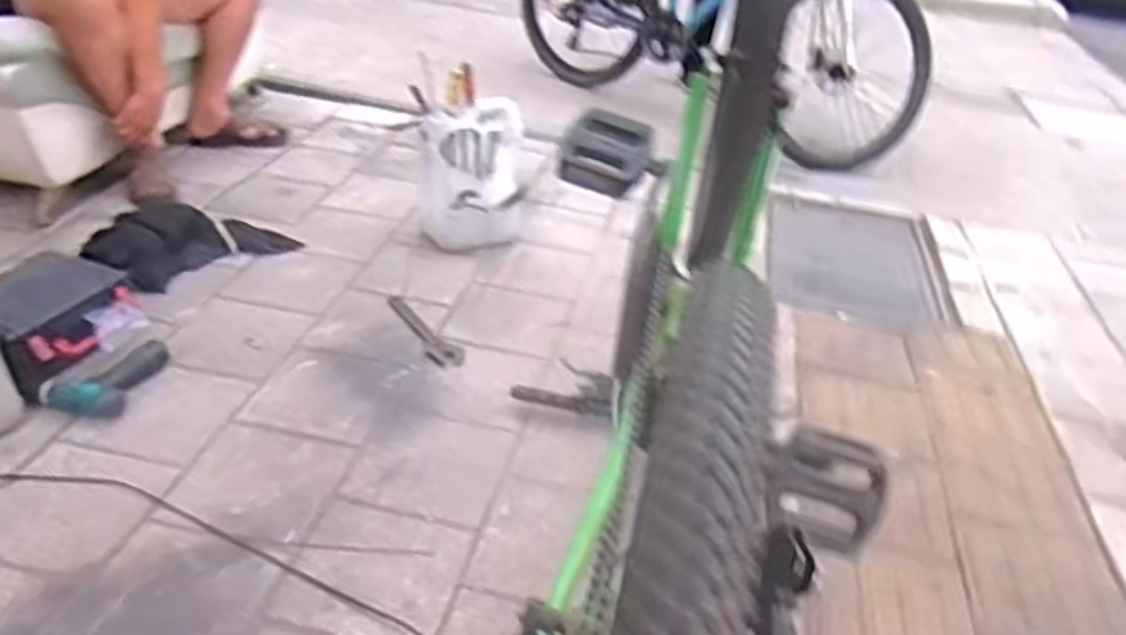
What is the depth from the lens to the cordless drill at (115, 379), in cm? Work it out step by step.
Edge pixels: (44, 405), (169, 351)
Actual size parallel to the image plane ≈ 24.7 cm
Size in the image = sqrt((169 - 44)^2 + (405 - 351)^2) = 136 px
Focal length ≈ 870 px
Depth = focal length * actual size / size in the image = 870 * 24.7 / 136 = 158.0 cm
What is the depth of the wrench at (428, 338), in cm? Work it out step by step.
Edge pixels: (387, 300), (462, 364)
Actual size parallel to the image plane ≈ 20.8 cm
Size in the image = sqrt((462 - 387)^2 + (364 - 300)^2) = 99 px
Depth = focal length * actual size / size in the image = 870 * 20.8 / 99 = 182.8 cm
